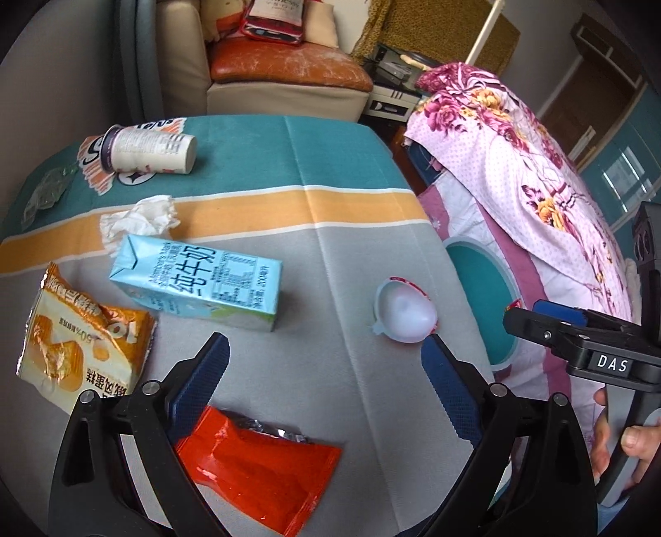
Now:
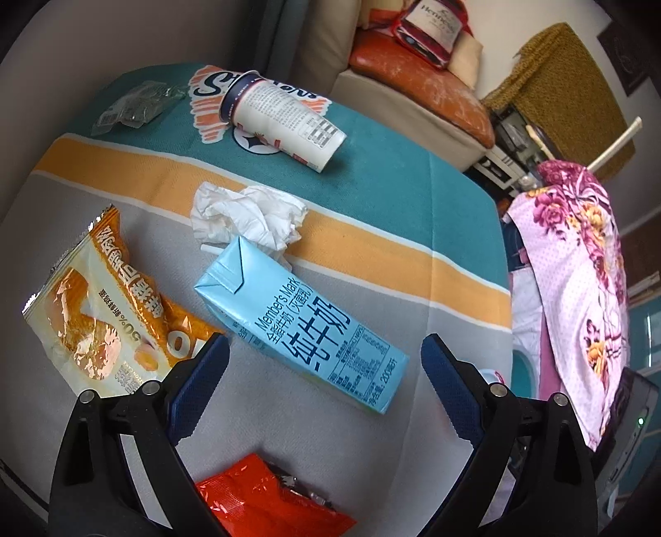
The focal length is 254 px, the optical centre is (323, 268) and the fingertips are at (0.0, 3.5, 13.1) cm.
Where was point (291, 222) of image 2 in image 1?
[168, 213]
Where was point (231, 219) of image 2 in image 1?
[125, 229]
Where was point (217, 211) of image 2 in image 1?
[116, 230]
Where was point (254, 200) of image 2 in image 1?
[139, 212]
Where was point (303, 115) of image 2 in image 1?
[156, 139]
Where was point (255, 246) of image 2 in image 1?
[144, 238]
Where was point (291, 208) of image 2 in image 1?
[162, 204]
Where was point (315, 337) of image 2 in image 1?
[190, 272]
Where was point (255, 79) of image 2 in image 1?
[117, 131]
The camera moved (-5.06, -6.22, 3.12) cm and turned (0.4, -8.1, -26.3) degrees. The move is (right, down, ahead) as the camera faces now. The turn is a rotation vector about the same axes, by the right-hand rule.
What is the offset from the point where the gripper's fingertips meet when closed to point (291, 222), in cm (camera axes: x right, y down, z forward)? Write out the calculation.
Same point in image 1: (168, 213)
Lens distortion: too large to triangulate
Depth: about 16.6 cm
Right of the camera = (x - centre x) * depth / focal length = (291 - 323) * 16.6 / 254 = -2.1 cm
Down from the camera = (y - centre y) * depth / focal length = (222 - 268) * 16.6 / 254 = -3.0 cm
From the fingertips = (right, down, depth) - fingertips = (-2.1, -3.0, 16.6) - (0.0, 3.5, 13.1) = (-2.1, -6.5, 3.5) cm
Would the fingertips close on that exact spot? no
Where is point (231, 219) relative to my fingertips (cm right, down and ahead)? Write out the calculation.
Same point in image 1: (125, 229)
Lens distortion: too large to triangulate
Depth: about 14.2 cm
Right of the camera: about -5.5 cm
Down from the camera: about -2.9 cm
From the fingertips = (right, down, depth) - fingertips = (-5.5, -2.9, 14.2) - (0.0, 3.5, 13.1) = (-5.5, -6.4, 1.1) cm
Would the fingertips close on that exact spot? no
